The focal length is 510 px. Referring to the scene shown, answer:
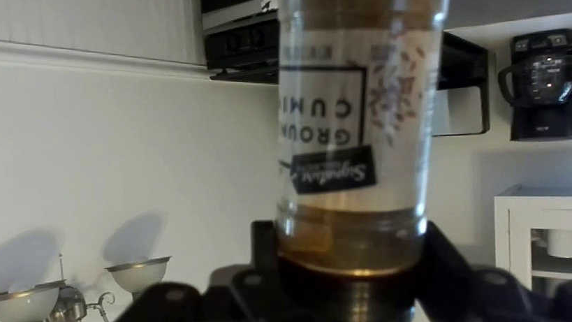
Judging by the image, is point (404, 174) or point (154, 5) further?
point (154, 5)

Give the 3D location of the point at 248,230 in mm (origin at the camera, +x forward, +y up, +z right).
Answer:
(1983, -274, -146)

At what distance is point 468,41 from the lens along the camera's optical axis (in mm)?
1597

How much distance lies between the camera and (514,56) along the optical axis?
1524mm

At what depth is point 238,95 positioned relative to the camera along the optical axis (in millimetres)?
1963

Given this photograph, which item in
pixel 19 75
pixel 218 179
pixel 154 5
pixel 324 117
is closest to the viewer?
pixel 324 117

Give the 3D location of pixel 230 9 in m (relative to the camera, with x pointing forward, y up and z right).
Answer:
(1.676, 0.490, -0.181)

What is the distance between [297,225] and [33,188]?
133.9 cm

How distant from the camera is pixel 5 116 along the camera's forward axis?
4.116ft

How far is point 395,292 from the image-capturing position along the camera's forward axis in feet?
0.446

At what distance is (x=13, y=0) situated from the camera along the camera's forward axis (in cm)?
127.8

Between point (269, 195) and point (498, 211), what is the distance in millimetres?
868

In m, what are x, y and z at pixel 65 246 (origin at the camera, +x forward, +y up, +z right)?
(1.365, -0.237, -0.609)

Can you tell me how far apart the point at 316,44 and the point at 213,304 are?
2.66 inches

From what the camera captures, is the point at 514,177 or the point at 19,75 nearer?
the point at 19,75

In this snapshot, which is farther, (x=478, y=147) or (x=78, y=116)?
(x=478, y=147)

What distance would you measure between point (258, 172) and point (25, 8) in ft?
3.377

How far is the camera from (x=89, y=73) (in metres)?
1.451

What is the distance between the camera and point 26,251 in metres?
1.278

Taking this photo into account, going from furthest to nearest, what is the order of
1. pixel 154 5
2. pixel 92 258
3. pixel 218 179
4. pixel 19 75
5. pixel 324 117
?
pixel 218 179 → pixel 154 5 → pixel 92 258 → pixel 19 75 → pixel 324 117

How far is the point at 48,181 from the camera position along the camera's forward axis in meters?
1.334

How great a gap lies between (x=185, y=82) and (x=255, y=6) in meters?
0.350

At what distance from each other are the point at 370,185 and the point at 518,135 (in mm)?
1618
